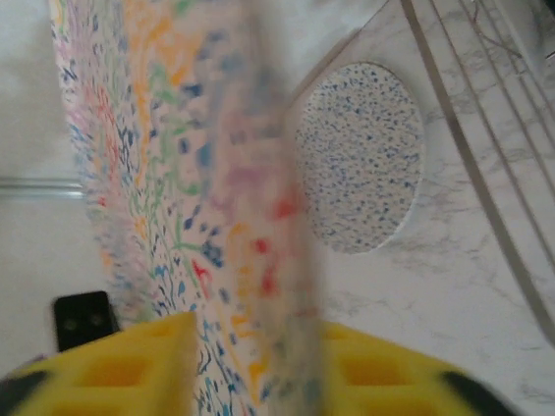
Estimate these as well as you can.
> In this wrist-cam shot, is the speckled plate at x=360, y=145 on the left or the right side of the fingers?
right
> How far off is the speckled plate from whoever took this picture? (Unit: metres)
0.500 m
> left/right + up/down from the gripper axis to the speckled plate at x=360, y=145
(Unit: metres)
right: 0.146 m / down: 0.092 m
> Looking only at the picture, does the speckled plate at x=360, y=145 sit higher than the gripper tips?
yes
